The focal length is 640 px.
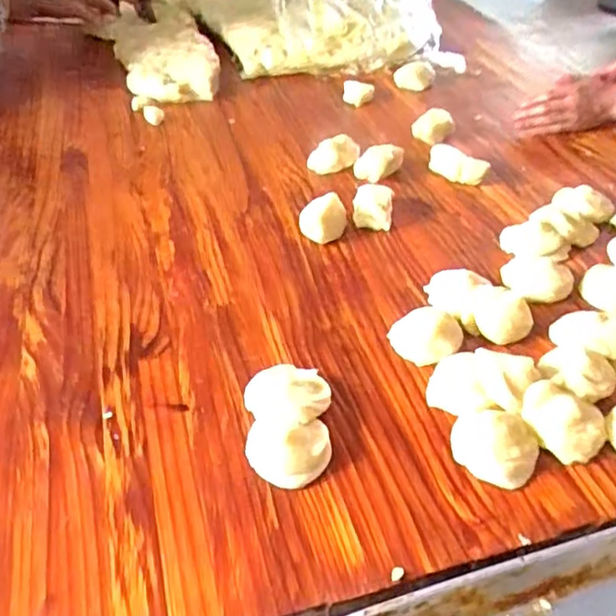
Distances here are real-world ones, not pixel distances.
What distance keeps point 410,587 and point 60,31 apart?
64.26 inches

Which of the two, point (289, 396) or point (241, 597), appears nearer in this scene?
point (241, 597)

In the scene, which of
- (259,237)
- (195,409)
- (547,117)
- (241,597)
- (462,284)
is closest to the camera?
(241,597)

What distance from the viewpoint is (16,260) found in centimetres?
87.0

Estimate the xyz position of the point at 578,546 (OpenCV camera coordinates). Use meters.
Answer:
(0.232, 0.205, 0.550)

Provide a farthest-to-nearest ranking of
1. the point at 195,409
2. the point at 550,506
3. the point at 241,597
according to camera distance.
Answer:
the point at 195,409 > the point at 550,506 > the point at 241,597

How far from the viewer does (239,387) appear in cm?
70.2

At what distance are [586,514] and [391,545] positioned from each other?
0.606 ft

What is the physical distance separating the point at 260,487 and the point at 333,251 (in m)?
0.383

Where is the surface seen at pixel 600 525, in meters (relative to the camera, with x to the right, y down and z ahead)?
(0.259, 0.193, 0.568)

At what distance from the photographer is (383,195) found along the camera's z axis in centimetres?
94.0

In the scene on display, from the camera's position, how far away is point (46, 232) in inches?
37.20

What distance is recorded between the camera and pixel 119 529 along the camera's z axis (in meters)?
0.575

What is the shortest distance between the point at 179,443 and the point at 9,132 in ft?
2.639

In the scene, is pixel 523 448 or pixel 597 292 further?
pixel 597 292

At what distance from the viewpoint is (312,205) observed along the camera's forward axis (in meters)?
0.921

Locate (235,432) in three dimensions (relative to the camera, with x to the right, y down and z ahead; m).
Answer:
(-0.075, 0.128, 0.659)

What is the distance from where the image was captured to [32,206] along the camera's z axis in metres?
1.000

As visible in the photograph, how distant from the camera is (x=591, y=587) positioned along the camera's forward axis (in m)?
0.563

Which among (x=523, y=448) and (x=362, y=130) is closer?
(x=523, y=448)

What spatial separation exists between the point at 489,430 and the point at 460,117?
0.835 m

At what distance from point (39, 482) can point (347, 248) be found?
49.3 cm

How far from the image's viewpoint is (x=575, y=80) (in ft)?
3.746
